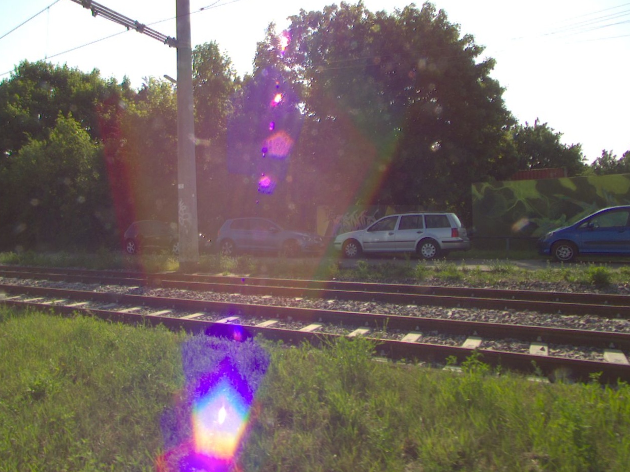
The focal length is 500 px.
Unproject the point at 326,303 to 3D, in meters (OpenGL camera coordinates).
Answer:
(0.15, -1.02, -8.00)

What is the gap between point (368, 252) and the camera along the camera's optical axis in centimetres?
1692

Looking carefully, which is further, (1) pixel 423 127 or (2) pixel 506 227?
(1) pixel 423 127

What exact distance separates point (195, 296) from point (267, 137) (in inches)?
650

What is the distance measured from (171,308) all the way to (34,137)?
2837cm

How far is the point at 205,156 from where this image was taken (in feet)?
75.6

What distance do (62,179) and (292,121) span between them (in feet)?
44.2

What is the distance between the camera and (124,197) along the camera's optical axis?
80.3 ft

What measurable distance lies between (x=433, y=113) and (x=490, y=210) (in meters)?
7.91

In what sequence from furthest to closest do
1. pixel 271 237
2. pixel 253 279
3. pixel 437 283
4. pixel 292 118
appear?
1. pixel 292 118
2. pixel 271 237
3. pixel 253 279
4. pixel 437 283

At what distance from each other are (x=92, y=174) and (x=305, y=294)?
65.4 feet

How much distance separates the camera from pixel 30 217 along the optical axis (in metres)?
27.2

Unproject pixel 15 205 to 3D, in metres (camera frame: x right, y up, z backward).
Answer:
(-16.69, 1.62, -25.96)

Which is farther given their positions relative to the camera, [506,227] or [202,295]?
[506,227]

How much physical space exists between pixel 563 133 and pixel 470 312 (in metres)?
66.8

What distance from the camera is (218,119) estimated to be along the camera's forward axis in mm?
23394

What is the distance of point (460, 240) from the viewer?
1580cm

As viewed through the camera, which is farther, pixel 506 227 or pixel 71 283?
pixel 506 227

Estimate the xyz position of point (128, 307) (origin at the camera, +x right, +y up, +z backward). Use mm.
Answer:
(-3134, -1155, -8083)

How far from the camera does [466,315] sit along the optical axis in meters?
6.94

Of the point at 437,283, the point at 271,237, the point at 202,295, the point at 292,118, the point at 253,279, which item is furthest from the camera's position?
the point at 292,118

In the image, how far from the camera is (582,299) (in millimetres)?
8613

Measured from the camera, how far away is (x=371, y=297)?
836 centimetres
